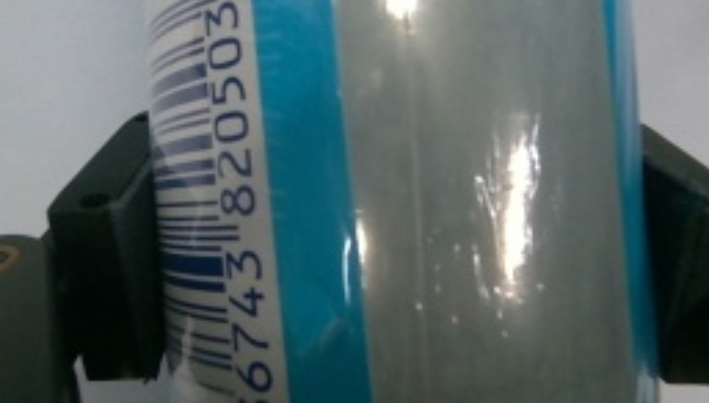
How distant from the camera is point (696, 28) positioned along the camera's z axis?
0.143 meters

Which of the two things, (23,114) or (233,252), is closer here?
(233,252)

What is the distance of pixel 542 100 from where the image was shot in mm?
68

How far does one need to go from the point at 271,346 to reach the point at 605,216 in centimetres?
4.2

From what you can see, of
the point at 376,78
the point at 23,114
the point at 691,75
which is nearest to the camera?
the point at 376,78

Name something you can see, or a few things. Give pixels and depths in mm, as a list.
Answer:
- barcode label [208, 230]: 72 mm

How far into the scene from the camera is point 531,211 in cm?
6.8

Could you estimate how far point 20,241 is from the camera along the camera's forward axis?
0.073m

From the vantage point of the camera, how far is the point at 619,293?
7.4 cm

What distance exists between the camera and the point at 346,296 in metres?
0.065

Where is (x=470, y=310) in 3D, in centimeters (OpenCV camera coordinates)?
(1.3, 1.2, 6.6)

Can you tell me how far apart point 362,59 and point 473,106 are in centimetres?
1.3

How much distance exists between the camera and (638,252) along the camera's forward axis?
7.9cm

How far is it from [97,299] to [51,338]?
0.055 ft

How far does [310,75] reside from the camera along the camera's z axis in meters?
0.065

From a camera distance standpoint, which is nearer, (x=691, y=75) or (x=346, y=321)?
(x=346, y=321)

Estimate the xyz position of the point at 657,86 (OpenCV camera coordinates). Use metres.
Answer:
(0.071, -0.027, 0.140)

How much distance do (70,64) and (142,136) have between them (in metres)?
0.036
